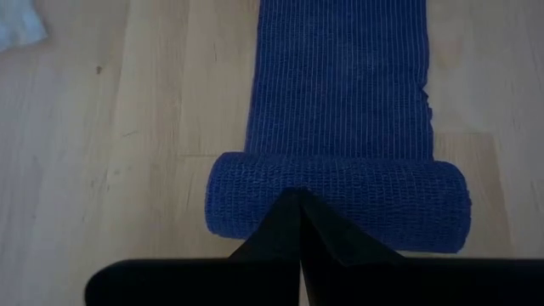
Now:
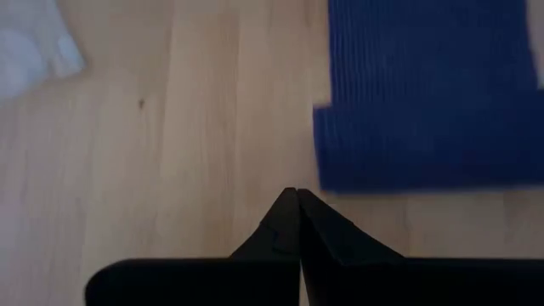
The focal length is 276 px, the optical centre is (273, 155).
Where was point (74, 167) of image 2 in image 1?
[33, 126]
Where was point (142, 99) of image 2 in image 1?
[100, 66]
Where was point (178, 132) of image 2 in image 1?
[131, 94]
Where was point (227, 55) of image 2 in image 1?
[178, 27]
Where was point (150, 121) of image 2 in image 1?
[105, 84]
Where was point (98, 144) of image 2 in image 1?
[56, 106]
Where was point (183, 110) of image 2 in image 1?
[136, 75]
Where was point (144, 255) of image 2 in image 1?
[94, 203]
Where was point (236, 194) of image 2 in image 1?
[180, 147]
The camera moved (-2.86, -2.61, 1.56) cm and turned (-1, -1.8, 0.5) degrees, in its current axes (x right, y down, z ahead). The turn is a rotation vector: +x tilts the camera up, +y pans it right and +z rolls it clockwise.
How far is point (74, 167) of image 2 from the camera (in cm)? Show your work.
Same point in image 1: (33, 126)
Lens distortion: small
Without the rotation = (33, 126) rotated by (1, 1.8, -0.5) degrees = (47, 124)
Parallax in y = 124 - 167 = -43 px
Pixels from centre = 124 - 155 = -31 px
Depth = (focal length * move down - pixels from centre * move ahead) / parallax = (276 * (-2.61) - (-31) * 1.56) / (-43) = (-720.36 - (-48.36)) / (-43) = -672 / (-43) = 15.6 cm
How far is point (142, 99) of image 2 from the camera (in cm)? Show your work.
Same point in image 1: (100, 66)
Lens distortion: small
Without the rotation = (100, 66) rotated by (1, 1.8, -0.5) degrees = (110, 64)
Parallax in y = 64 - 99 = -35 px
Pixels from centre = 64 - 155 = -91 px
Depth = (focal length * move down - pixels from centre * move ahead) / parallax = (276 * (-2.61) - (-91) * 1.56) / (-35) = (-720.36 - (-141.96)) / (-35) = -578.4 / (-35) = 16.5 cm
